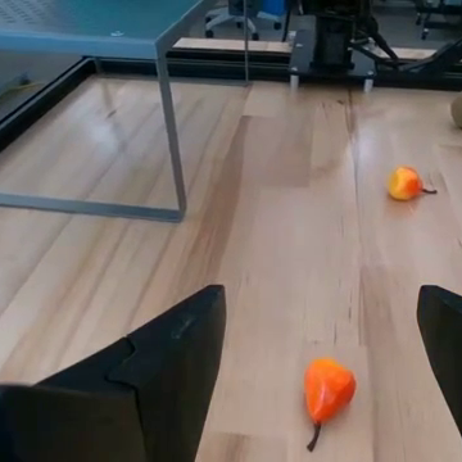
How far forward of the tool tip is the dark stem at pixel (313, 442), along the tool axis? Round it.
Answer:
8 centimeters.
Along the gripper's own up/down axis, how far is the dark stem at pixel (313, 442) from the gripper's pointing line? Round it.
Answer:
Down 13 centimeters.
